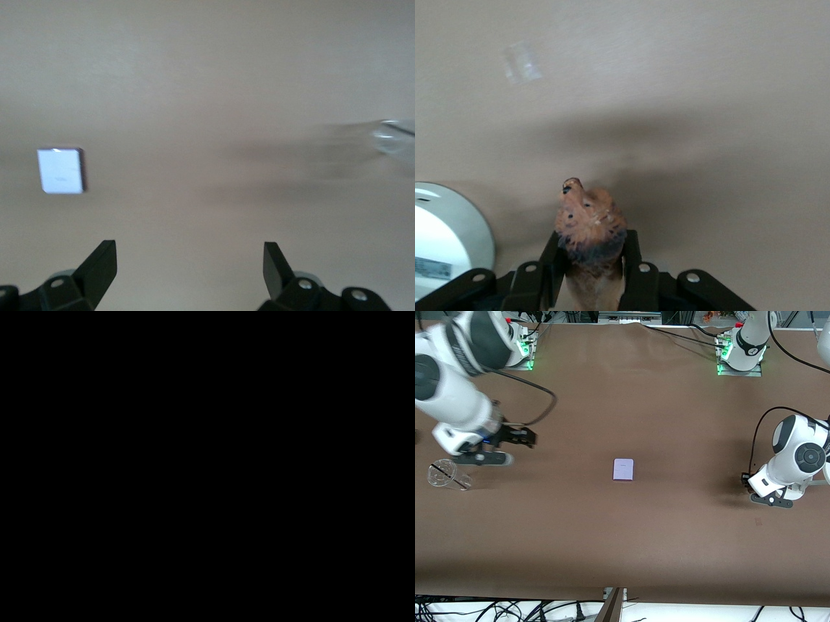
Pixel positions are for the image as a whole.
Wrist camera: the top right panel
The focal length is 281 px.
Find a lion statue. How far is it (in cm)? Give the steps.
Location: (588, 226)
Endpoints: (559, 243), (623, 246)
Apparent size = √((623 - 559)² + (246 - 243)²) = 64 px
Physical size ≈ 3.3 cm
Distance from the camera = focal length · physical size / apparent size = 281 · 3.3 / 64 = 14.5 cm
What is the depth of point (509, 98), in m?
0.213
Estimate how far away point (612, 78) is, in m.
0.208
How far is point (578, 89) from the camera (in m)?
0.210
